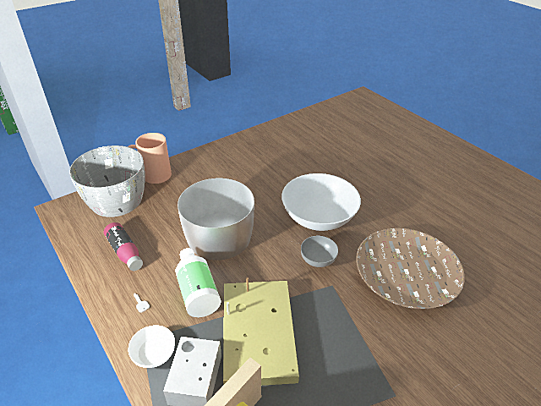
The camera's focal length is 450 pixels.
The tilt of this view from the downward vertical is 49 deg.
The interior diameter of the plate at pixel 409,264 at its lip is 22.1 centimeters.
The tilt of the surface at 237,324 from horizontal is 0 deg.
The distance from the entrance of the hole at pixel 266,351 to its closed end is 0.4 centimeters.
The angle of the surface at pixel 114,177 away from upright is 18 deg.
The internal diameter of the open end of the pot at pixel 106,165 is 16.6 centimeters.
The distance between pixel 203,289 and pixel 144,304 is 14.0 centimeters.
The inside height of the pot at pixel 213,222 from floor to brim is 10.1 centimeters.
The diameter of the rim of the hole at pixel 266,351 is 1.4 centimeters.
